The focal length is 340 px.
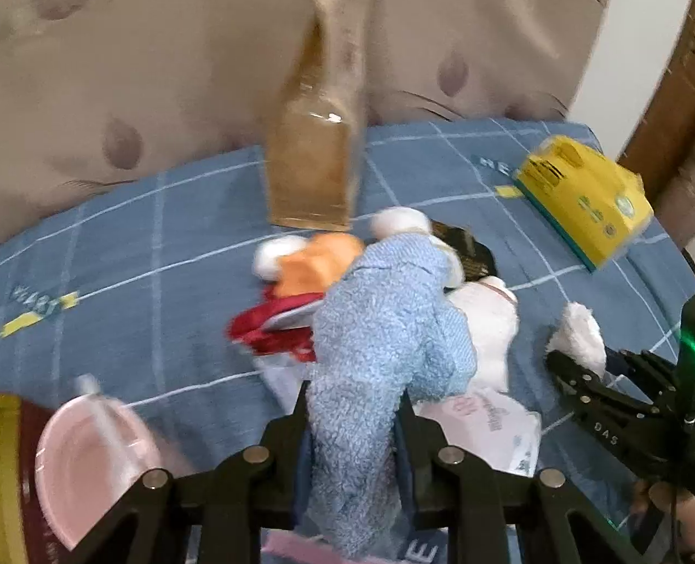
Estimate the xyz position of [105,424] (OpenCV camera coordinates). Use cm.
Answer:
(-13.7, 7.8, 14.0)

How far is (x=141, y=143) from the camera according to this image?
0.333 meters

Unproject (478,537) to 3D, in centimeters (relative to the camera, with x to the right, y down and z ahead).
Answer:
(2.4, 4.7, 4.5)

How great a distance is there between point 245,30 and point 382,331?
352 mm

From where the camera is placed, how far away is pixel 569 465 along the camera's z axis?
191 mm

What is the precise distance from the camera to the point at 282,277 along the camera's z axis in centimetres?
23.8

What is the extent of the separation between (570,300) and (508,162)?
0.710 feet

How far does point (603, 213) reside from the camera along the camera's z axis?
0.890ft

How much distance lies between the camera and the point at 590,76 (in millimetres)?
420

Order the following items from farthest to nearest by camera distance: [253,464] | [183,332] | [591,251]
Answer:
1. [591,251]
2. [183,332]
3. [253,464]

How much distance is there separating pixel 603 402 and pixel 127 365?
1.183 ft

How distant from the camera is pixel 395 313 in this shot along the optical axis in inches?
4.54

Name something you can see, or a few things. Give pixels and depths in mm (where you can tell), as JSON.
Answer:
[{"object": "fluffy light-blue sock", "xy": [386, 328], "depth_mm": 113}, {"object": "yellow-and-maroon tin", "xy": [30, 476]}]

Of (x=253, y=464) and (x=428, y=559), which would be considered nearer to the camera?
(x=253, y=464)

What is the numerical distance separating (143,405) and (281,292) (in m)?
0.143

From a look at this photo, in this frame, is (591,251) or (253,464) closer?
(253,464)

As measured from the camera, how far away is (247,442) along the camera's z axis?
8.00 inches

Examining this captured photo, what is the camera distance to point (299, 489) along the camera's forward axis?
0.227ft
